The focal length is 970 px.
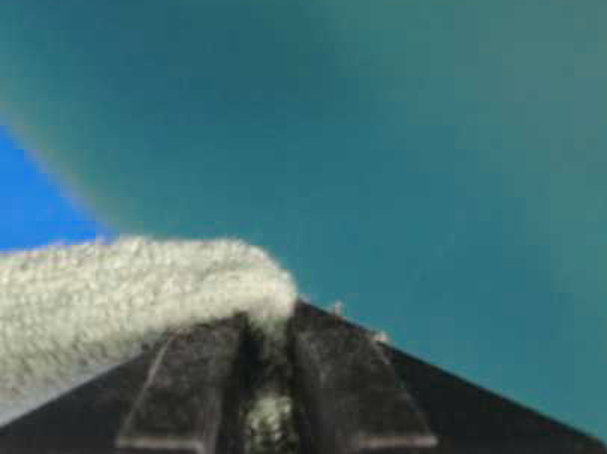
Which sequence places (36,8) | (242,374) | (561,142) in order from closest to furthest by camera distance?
(242,374)
(561,142)
(36,8)

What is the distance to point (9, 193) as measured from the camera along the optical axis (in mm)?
482

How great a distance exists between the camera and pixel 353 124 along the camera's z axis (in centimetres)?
33.4

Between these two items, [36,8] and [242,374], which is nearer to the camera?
[242,374]

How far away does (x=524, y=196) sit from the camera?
1.016ft

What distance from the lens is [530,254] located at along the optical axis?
321mm

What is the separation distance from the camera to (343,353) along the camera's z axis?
11.9 centimetres

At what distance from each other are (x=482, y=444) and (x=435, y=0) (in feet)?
0.725

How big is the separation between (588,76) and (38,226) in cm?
29.7

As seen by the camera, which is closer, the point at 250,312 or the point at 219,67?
the point at 250,312

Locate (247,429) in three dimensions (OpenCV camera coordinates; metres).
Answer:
(-0.008, 0.028, 0.134)

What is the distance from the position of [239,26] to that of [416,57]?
0.226 feet

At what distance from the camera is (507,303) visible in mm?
337

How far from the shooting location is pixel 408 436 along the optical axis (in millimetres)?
91

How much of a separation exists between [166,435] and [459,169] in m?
0.240

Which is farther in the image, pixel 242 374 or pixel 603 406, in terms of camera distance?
pixel 603 406

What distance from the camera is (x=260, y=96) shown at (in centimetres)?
35.2

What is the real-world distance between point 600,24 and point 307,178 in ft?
0.418

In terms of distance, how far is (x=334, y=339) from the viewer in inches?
4.95

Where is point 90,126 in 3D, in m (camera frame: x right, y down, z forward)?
(-0.093, -0.044, 0.425)

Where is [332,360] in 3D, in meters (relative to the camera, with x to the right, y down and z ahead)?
(0.003, 0.016, 0.115)

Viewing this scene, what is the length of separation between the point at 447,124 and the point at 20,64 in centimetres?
21.5

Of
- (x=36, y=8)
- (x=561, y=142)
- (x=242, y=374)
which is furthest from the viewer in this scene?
(x=36, y=8)
